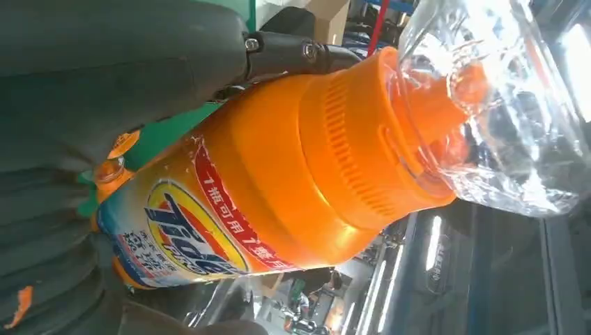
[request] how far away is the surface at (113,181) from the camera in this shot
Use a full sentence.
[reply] In camera coordinates, the surface at (113,181) has a depth of 48.1 cm.
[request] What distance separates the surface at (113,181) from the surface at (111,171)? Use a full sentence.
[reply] A straight line from the surface at (113,181) to the surface at (111,171) would be 1.8 cm long.
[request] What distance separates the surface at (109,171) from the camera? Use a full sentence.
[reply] The distance between the lens and the surface at (109,171) is 47.1 cm.
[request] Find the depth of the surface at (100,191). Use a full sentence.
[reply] The surface at (100,191) appears at a camera distance of 49.0 cm.
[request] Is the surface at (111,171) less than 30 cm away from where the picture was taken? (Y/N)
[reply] N.
